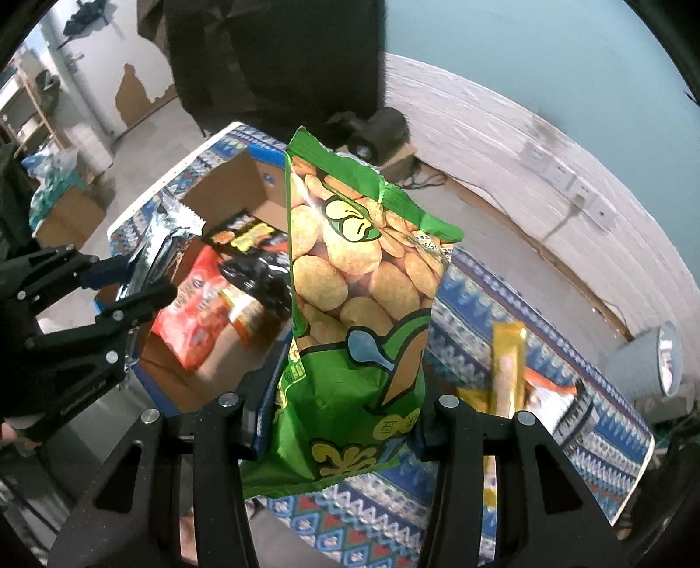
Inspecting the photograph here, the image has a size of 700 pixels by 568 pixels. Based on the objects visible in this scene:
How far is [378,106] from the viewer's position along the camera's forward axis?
79.1 centimetres

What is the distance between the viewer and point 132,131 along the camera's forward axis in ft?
4.806

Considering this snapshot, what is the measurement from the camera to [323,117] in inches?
27.51

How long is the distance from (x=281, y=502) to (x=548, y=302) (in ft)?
2.900

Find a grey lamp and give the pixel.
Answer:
(656, 367)

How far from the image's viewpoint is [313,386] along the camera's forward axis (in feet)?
0.228

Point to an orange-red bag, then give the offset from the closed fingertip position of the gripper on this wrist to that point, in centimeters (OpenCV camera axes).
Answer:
[193, 315], offset (-18.1, 0.4, 17.0)

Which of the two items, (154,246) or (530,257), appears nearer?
(154,246)

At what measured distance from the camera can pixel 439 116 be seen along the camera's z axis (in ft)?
2.270

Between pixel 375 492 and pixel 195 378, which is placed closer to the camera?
pixel 375 492

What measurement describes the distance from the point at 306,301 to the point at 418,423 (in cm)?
5.1

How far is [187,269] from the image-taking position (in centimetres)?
34.5

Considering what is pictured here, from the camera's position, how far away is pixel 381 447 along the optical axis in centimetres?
7.6

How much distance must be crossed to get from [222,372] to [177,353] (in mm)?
61

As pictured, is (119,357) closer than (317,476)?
No

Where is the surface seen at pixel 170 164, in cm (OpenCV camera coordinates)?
(-90.8, -63.9, 115.0)

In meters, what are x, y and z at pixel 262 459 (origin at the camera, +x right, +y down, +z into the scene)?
(-0.024, 0.055, 0.069)

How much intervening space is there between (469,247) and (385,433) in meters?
0.826

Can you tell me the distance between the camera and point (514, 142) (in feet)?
1.869
